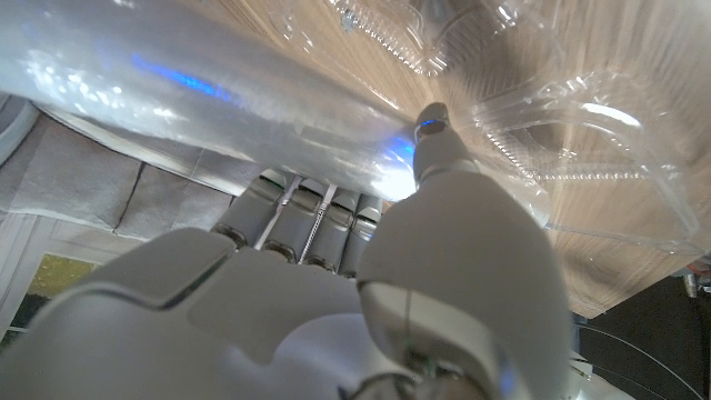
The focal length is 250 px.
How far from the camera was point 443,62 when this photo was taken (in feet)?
0.631

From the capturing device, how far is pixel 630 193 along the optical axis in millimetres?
214

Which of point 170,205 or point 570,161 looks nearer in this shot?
point 570,161

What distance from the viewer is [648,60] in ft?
0.413

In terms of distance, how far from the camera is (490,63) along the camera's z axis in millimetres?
172

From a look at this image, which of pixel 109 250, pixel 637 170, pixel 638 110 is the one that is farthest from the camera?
pixel 109 250

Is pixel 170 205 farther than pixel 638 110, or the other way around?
pixel 170 205

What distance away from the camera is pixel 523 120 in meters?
0.202

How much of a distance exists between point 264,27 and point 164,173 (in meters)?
0.424

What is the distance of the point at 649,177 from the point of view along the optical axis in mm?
189

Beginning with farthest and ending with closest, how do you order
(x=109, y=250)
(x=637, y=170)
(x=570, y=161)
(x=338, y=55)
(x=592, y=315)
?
(x=592, y=315)
(x=109, y=250)
(x=338, y=55)
(x=570, y=161)
(x=637, y=170)

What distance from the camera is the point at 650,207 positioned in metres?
0.216

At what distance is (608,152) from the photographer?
0.187m

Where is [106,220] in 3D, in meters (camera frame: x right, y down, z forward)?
(-0.501, 0.022, 0.490)

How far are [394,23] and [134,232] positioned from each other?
2.020 ft

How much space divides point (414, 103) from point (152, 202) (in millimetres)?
573

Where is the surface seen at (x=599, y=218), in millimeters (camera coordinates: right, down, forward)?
(263, 10, 269)

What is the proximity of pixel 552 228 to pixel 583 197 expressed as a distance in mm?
116

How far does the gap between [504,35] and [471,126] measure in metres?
0.097

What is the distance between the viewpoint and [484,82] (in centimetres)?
18.9

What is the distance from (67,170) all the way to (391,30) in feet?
1.976

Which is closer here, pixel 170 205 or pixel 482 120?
pixel 482 120

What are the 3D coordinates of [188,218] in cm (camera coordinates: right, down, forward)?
(-38.6, 2.1, 56.1)
